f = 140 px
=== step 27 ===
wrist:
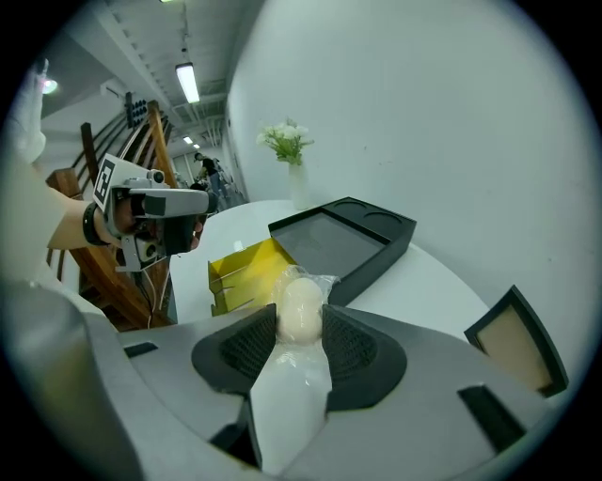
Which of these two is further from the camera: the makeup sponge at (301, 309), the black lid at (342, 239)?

The black lid.

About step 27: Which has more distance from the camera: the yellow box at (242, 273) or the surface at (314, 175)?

The surface at (314, 175).

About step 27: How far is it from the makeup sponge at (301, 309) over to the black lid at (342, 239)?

175 millimeters.

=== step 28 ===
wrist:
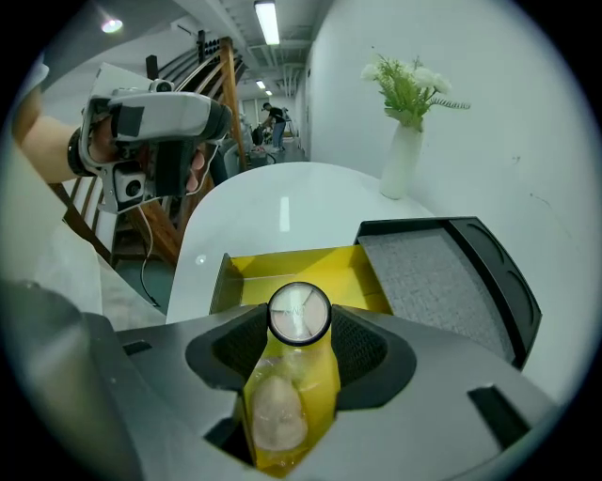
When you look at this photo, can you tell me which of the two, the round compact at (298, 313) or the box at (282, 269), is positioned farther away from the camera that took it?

The box.

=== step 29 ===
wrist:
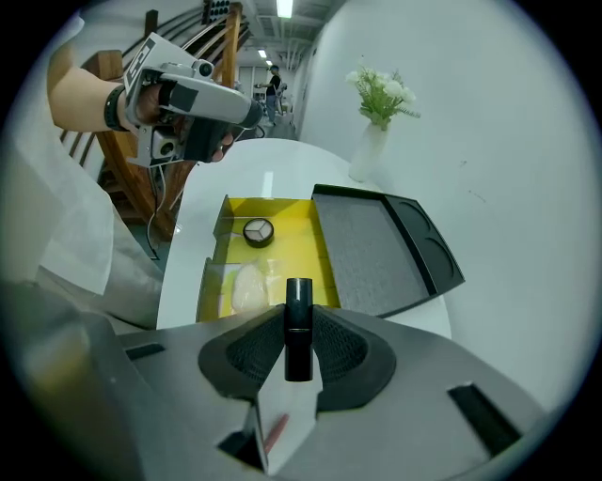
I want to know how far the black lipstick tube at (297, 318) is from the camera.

106 millimeters.

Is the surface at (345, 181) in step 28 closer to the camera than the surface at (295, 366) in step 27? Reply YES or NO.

NO.

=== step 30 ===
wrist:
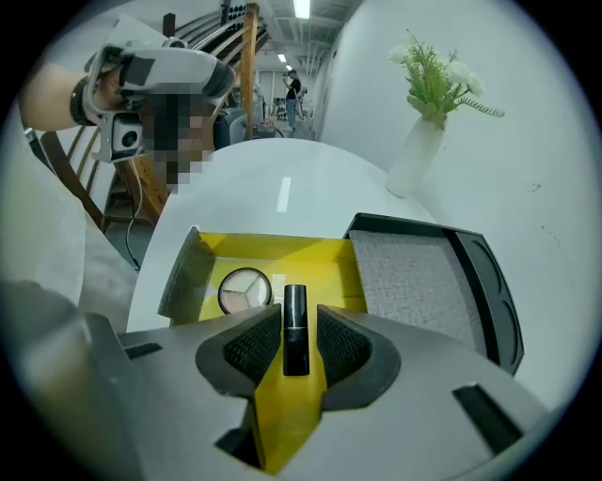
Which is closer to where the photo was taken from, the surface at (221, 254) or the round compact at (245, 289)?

The round compact at (245, 289).

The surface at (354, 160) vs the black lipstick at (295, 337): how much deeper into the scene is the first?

279 millimeters.

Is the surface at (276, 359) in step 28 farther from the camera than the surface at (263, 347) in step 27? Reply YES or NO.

YES.

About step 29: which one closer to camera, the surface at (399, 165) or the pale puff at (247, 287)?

The pale puff at (247, 287).

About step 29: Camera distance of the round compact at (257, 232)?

216 millimeters.

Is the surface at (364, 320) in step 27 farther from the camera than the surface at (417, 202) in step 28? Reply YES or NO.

NO.

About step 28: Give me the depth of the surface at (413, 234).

142 millimeters.

